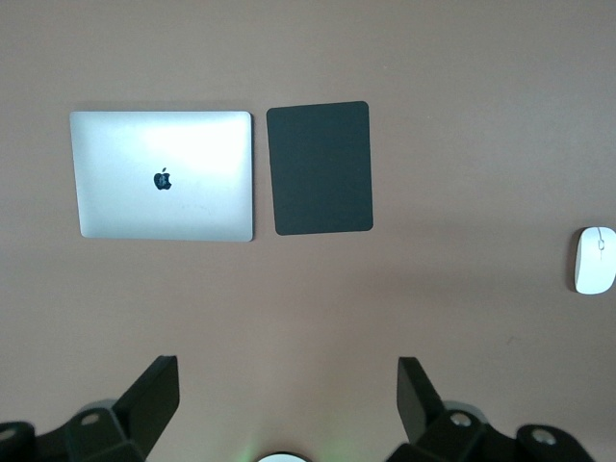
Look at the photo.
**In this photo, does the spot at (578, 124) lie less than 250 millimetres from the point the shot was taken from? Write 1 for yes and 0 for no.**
0

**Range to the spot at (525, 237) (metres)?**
Its depth is about 0.616 metres.

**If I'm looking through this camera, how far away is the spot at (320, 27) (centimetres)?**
Roughly 57.7 centimetres from the viewpoint.

